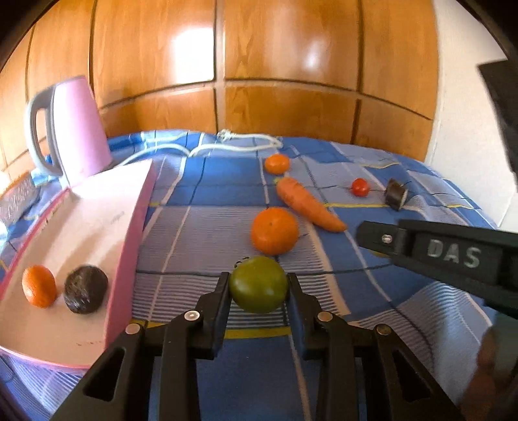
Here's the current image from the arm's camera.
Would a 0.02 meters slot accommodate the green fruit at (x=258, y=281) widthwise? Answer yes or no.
no
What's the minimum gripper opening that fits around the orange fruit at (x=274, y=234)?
approx. 0.040 meters
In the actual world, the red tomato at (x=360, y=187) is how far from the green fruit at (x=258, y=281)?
approx. 0.232 meters
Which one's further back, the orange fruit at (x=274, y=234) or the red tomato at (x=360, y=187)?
the red tomato
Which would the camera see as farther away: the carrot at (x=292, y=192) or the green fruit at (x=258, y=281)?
the carrot
